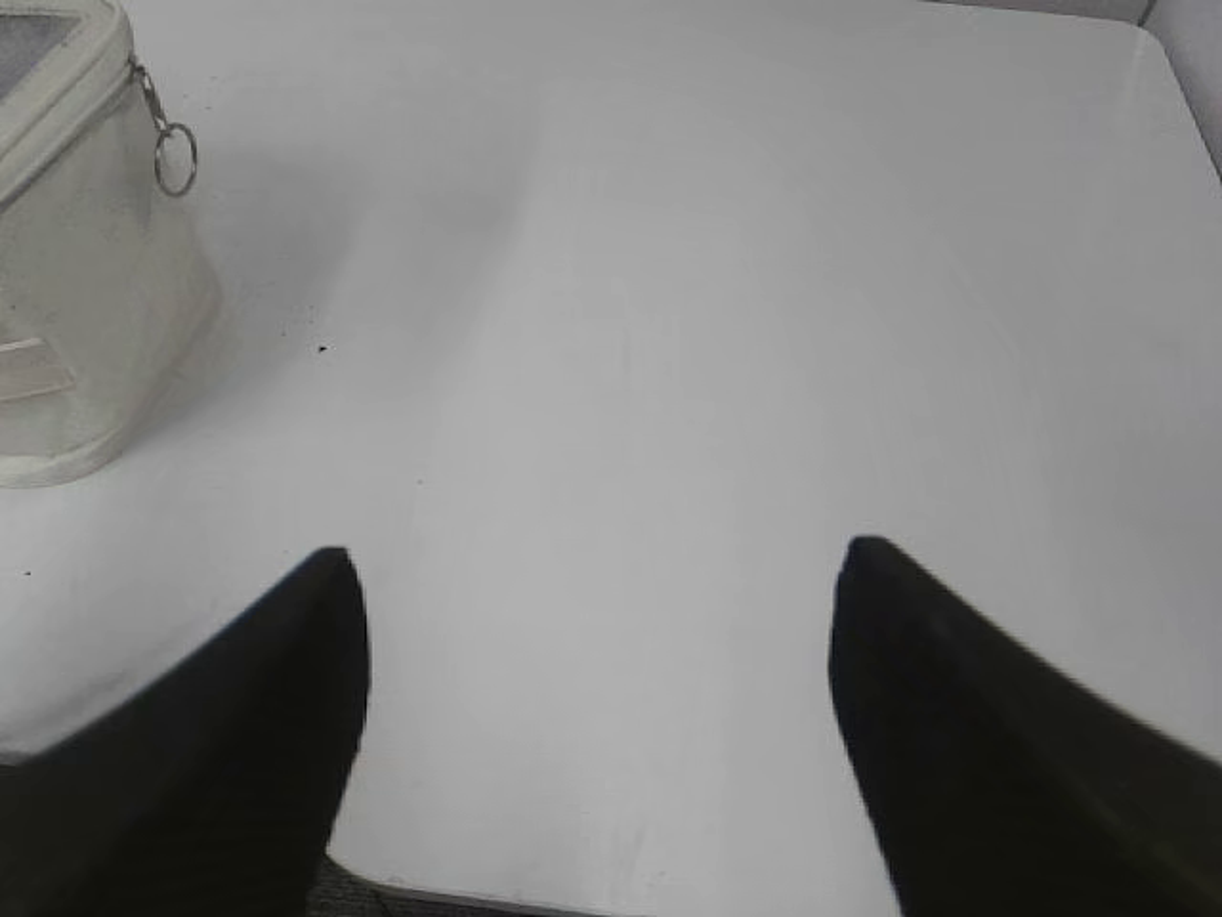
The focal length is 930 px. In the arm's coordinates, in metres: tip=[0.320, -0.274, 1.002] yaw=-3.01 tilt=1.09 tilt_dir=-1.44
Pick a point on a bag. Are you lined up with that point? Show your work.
Bag: at (107, 281)
Spot straight below the gripper: below the picture
Gap right in the picture ≈ -0.179 m
Gap up in the picture ≈ 0.205 m
Picture right, in the arm's axes = (cos(yaw), sin(yaw)) = (cos(-3.01), sin(-3.01)) = (-0.991, -0.131)
Picture up, in the arm's axes = (-sin(yaw), cos(yaw)) = (0.131, -0.991)
Move = gap right · picture right + gap up · picture up = -0.179 · (-0.991, -0.131) + 0.205 · (0.131, -0.991) = (0.204, -0.180) m
Target = tip + move = (0.320, -0.274) + (0.204, -0.180) = (0.524, -0.454) m
Length of the move = √(0.204² + (-0.180)²) = 0.272 m
Lined up (within 0.02 m)? 0.272 ≥ 0.02, so no
